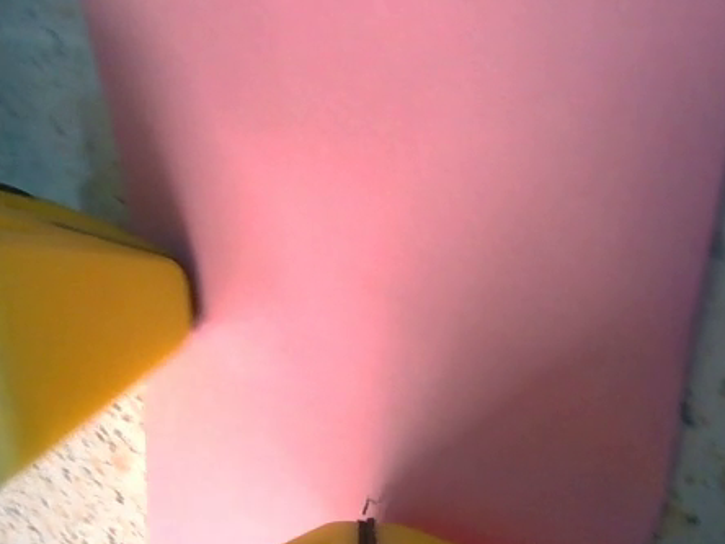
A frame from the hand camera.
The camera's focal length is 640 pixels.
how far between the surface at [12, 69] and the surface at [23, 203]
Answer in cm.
3.3
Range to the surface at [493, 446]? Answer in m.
0.082
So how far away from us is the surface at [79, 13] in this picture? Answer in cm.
11.0
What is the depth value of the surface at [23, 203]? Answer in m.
0.111
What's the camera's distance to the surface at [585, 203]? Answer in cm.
6.8
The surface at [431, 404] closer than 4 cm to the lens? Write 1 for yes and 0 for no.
0
